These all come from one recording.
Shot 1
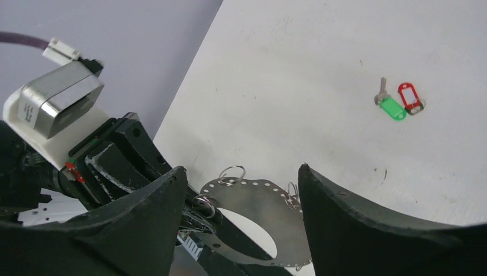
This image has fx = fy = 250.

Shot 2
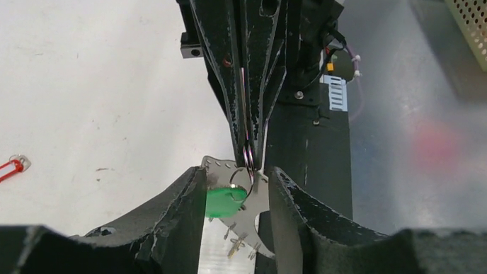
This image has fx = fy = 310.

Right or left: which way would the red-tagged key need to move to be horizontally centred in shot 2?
right
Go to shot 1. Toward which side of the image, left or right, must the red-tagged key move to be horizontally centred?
left
